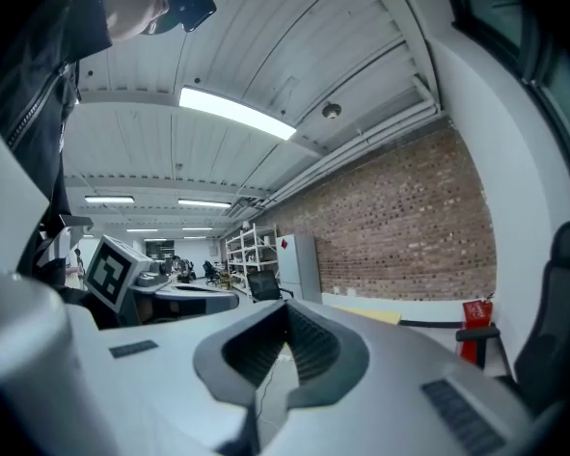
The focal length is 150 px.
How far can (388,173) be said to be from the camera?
1699 millimetres

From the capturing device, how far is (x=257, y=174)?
2.954m

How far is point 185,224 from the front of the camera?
474.6 cm

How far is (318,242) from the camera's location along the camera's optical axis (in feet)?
8.958

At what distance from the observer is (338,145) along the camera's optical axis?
2.219 metres

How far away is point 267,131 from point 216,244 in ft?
16.863

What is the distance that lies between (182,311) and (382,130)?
2281mm

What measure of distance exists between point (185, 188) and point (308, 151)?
2.471 metres

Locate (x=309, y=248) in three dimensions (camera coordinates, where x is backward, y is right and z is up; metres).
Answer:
(-2.605, 0.437, -0.369)

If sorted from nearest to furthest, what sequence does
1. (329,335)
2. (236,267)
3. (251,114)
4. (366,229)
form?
(329,335)
(251,114)
(366,229)
(236,267)

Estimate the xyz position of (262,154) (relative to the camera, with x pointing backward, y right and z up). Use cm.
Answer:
(-231.1, -38.1, 124.7)

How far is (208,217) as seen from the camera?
469.5 cm

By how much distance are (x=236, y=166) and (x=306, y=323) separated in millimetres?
2877

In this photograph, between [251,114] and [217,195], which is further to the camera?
[217,195]

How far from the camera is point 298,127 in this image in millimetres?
1802

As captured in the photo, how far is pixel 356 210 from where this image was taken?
2.117 meters

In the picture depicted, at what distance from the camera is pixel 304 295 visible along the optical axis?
227.5 centimetres

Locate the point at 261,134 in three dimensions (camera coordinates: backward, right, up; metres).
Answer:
(-1.807, -0.326, 1.298)

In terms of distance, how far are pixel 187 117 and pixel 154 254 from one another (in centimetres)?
524.0

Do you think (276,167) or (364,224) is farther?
(276,167)

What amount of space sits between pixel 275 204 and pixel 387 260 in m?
2.931

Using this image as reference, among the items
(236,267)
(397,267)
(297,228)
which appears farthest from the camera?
(236,267)
